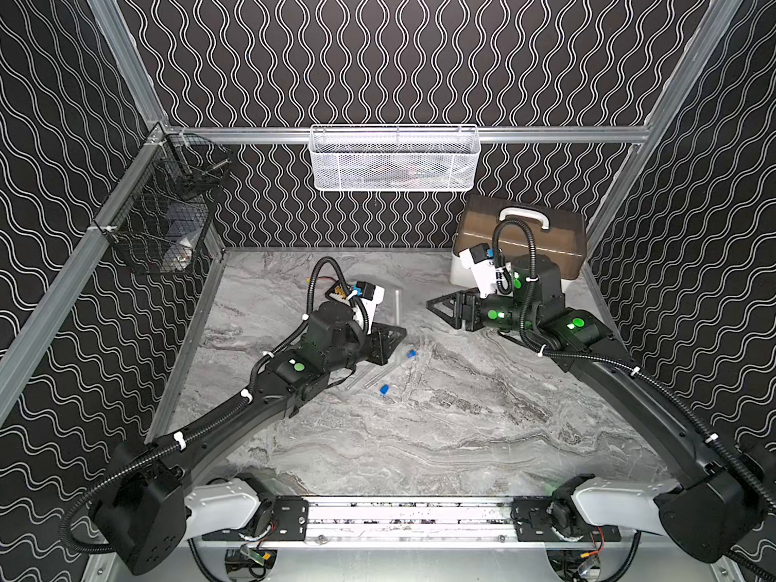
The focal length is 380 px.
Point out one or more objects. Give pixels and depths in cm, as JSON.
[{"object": "aluminium front rail", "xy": [329, 522], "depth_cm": 77.2}]
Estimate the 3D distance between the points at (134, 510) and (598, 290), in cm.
124.8
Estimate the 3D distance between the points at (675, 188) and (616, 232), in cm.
25.6
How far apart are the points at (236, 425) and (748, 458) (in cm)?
57.6
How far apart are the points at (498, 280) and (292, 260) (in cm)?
73.0
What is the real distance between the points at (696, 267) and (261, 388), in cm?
89.1
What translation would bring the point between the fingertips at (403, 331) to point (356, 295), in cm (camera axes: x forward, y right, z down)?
-9.8, -8.9, -7.4
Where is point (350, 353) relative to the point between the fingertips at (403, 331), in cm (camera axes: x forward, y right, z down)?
-11.4, -9.7, 2.5
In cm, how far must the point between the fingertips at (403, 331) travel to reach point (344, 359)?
16.5
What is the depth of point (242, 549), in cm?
72.3
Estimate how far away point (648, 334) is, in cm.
96.7
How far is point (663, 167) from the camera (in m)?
0.92
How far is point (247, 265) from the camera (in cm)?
119.8
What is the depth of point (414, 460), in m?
0.84
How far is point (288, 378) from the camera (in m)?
0.56
